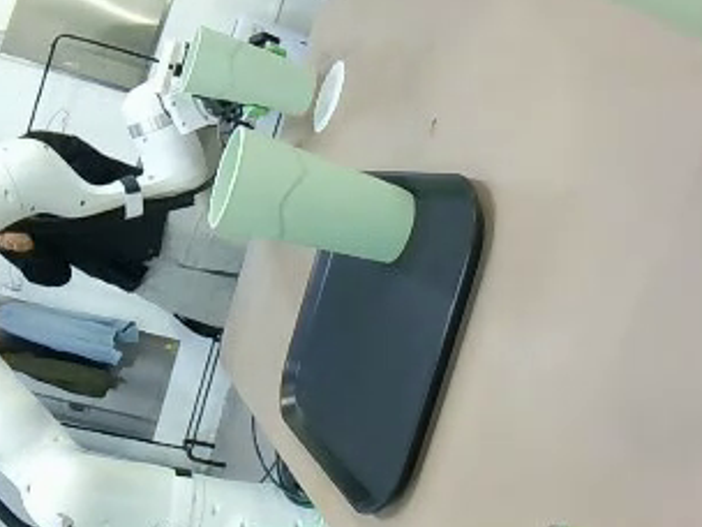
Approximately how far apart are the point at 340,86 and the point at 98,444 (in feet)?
12.298

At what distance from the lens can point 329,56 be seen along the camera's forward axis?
1125 millimetres

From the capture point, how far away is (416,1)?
33.08 inches

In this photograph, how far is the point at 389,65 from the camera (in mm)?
869

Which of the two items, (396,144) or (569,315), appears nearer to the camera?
(569,315)

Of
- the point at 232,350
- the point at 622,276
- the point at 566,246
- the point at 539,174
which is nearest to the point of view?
the point at 622,276

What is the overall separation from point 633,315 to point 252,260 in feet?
2.781

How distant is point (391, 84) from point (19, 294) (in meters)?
3.791

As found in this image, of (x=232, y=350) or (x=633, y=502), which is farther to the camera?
(x=232, y=350)

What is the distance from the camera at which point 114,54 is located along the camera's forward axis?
416.3cm

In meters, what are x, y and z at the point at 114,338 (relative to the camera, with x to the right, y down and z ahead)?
(-1.240, 0.387, 4.266)

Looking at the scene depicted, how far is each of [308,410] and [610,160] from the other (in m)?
0.440

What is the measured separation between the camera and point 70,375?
13.721 feet

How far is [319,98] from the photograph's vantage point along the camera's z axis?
109.6cm

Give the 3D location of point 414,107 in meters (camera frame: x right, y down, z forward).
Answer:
(0.060, -0.145, 0.769)

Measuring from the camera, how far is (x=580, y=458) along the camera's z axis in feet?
1.366

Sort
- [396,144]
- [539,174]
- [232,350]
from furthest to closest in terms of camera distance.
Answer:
[232,350] > [396,144] > [539,174]

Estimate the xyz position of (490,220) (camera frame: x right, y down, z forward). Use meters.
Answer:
(0.097, -0.030, 0.577)

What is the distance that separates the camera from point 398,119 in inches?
31.66

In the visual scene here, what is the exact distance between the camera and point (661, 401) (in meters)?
0.373

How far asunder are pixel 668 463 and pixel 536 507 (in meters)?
0.101

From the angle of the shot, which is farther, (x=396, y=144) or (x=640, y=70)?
(x=396, y=144)

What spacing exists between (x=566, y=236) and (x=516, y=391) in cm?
9.6
